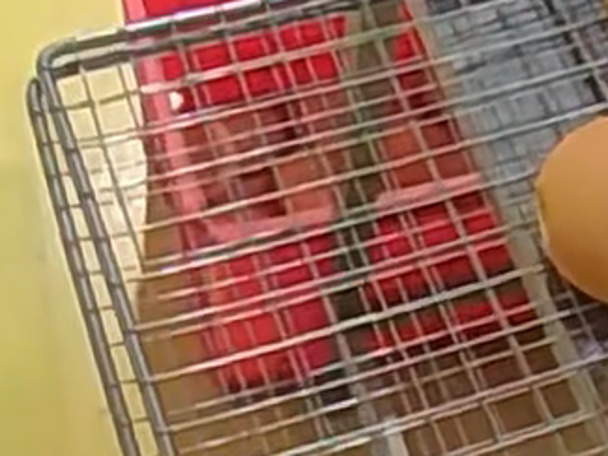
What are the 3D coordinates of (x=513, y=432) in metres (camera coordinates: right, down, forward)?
(0.096, 0.094, 0.606)

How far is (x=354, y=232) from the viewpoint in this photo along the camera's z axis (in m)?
0.657

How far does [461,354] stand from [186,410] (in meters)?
0.131

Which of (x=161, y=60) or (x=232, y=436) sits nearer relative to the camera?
(x=232, y=436)

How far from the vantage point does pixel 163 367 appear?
0.614 m

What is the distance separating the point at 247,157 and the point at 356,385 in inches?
5.31

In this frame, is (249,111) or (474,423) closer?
(474,423)

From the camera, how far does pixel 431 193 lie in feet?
2.219

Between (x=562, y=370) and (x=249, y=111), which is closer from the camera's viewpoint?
(x=562, y=370)

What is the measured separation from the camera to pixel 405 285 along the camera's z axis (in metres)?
0.647

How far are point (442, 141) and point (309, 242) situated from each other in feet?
0.310

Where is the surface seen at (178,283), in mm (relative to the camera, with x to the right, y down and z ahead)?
(-60, 26, 638)

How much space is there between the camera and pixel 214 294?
63.7 centimetres

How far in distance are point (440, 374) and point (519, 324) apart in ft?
0.158

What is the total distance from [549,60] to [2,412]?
1.015 meters

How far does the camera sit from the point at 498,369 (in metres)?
0.620

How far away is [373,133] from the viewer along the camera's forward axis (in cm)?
68.8

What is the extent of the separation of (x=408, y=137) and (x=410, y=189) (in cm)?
3.0

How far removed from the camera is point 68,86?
0.681 meters

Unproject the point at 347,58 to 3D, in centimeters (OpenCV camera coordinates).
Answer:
(2.3, -9.1, 71.7)

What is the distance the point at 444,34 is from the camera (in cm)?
71.9
